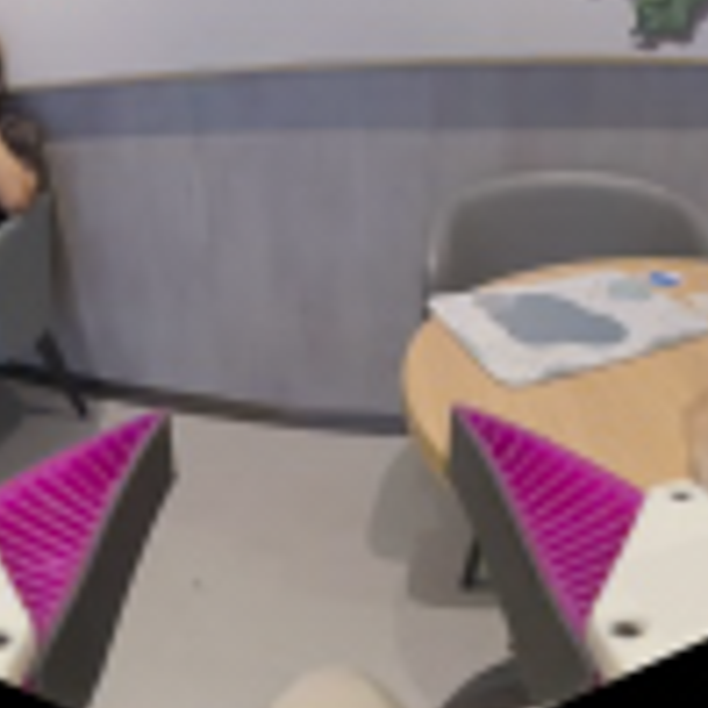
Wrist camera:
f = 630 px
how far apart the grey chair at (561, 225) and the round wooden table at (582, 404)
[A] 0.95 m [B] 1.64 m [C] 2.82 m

[A] 0.95 m

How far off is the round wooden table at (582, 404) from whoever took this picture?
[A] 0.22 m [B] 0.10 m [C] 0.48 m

[C] 0.48 m

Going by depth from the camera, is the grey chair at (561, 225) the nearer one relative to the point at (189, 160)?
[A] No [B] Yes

[B] Yes

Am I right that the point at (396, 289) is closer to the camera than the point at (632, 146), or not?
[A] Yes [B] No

[B] No

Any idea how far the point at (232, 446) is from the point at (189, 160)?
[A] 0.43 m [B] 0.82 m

[B] 0.82 m

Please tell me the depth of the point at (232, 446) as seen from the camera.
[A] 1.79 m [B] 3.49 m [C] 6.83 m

[A] 1.79 m

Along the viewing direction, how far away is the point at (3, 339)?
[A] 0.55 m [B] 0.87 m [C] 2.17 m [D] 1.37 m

[D] 1.37 m

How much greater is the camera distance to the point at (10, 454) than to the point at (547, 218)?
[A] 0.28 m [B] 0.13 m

[A] 0.28 m

